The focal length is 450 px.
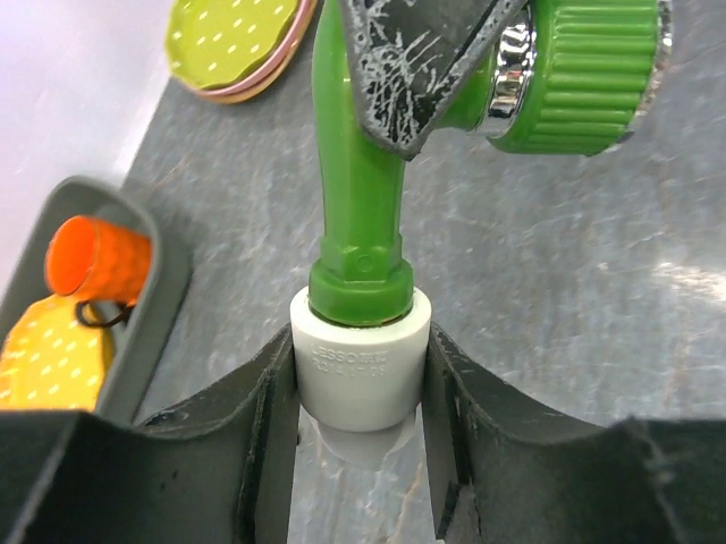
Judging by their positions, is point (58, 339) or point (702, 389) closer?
point (702, 389)

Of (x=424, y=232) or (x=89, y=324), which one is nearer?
(x=424, y=232)

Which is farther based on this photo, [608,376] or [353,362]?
[608,376]

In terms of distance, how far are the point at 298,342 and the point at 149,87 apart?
0.623 m

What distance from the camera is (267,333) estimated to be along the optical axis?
43.4 cm

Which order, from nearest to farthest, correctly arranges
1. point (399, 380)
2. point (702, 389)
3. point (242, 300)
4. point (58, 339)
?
point (399, 380)
point (702, 389)
point (242, 300)
point (58, 339)

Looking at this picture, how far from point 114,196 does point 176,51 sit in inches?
7.33

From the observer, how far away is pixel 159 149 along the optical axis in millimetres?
572

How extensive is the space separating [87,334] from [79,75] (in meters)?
0.318

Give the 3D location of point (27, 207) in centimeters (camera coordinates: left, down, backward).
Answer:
(42.8, -8.2, -55.0)

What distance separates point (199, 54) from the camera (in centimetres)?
51.1

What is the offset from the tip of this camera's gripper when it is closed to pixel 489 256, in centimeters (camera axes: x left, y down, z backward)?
(-9.5, -3.2, -19.9)

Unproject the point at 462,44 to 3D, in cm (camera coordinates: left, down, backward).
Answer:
(-1.6, -4.1, -7.8)

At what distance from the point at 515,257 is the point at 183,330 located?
359 millimetres

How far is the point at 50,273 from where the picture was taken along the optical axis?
473 millimetres

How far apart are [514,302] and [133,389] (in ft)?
1.317

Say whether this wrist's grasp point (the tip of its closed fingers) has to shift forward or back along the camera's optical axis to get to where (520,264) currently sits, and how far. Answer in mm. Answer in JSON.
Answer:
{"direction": "forward", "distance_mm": 187}

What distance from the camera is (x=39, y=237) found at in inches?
22.03

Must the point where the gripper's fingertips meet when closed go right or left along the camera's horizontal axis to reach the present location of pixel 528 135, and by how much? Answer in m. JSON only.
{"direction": "right", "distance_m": 0.034}

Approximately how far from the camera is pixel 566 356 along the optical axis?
1.015ft

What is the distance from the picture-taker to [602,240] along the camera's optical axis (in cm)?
31.2

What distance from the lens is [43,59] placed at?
509 millimetres

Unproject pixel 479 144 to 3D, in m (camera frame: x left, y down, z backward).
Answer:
(-0.091, -0.108, -0.369)

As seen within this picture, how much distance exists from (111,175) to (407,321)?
62.7cm

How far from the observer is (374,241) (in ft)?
0.357

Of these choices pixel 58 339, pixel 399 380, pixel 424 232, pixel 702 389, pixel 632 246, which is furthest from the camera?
pixel 58 339

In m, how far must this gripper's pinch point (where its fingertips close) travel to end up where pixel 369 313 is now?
0.041
